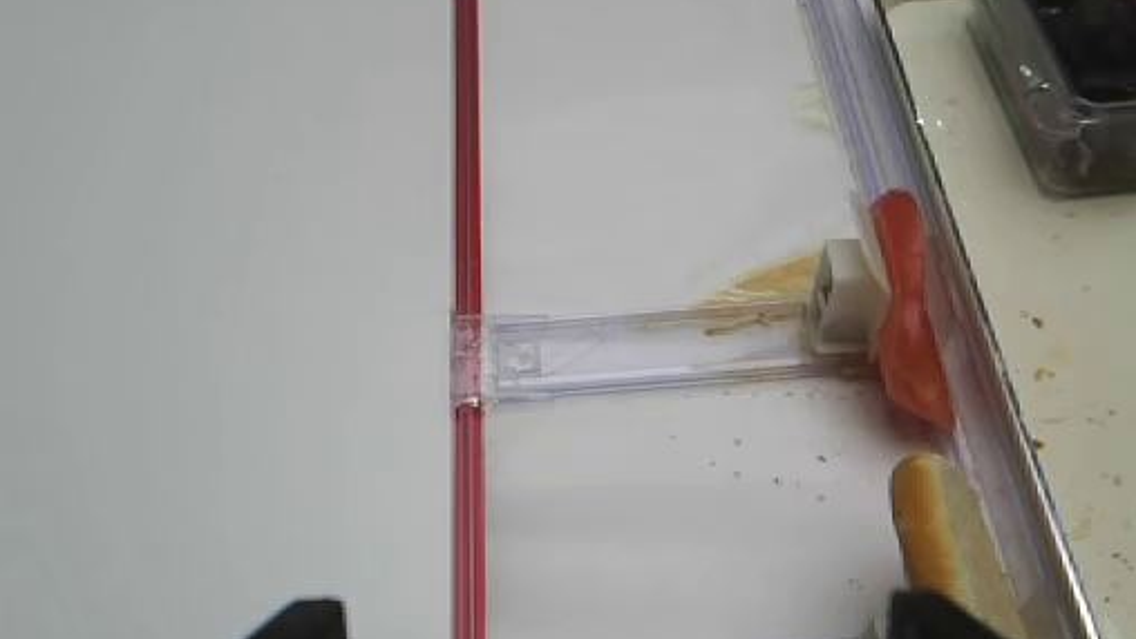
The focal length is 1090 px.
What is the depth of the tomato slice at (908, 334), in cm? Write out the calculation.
Actual span ≈ 7.8 cm
Opposite edges: (888, 193), (920, 417)
Span in pixels = √((920 − 888)² + (417 − 193)²) = 226 px
Depth = focal length × actual span / span in pixels = 1090 × 7.8 / 226 = 37.6 cm
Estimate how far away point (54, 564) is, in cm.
36.7
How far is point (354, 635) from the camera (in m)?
0.350
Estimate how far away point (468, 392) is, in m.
0.401
